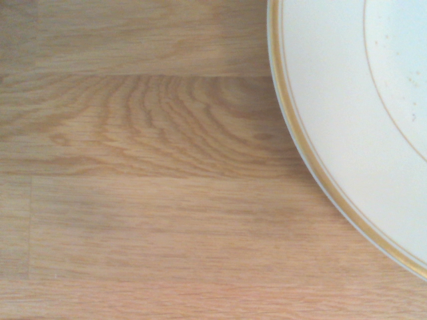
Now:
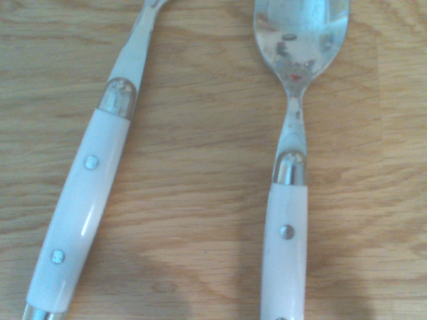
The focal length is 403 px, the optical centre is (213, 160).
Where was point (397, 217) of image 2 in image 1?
[42, 112]
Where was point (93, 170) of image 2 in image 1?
out of view
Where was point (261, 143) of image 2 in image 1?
out of view
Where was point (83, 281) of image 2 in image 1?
out of view
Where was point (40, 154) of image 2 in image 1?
out of view
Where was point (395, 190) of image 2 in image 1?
[42, 92]
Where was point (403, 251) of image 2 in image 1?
[44, 138]
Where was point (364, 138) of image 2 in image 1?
[22, 52]
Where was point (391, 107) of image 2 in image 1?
[44, 29]
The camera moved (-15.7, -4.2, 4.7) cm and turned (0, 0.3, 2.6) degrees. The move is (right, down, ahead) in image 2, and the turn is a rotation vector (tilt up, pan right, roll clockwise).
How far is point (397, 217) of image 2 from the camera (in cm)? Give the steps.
Same point in image 1: (42, 112)
Lens distortion: small
With the camera's turn undone = (42, 112) rotated by (0, -0.3, -2.6) degrees = (37, 120)
Disparity in x = 37 - 397 = -360 px
Pixels from centre = 37 - 213 = -176 px
Depth = (focal length * move right - pixels from centre * move ahead) / disparity = (403 * (-15.7) - (-176) * 4.7) / (-360) = (-6327.1 - (-827.2)) / (-360) = -5499.9 / (-360) = 15.3 cm
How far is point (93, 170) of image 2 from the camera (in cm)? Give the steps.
Same point in image 1: out of view, so can't triangulate
Estimated depth ≈ 14.3 cm
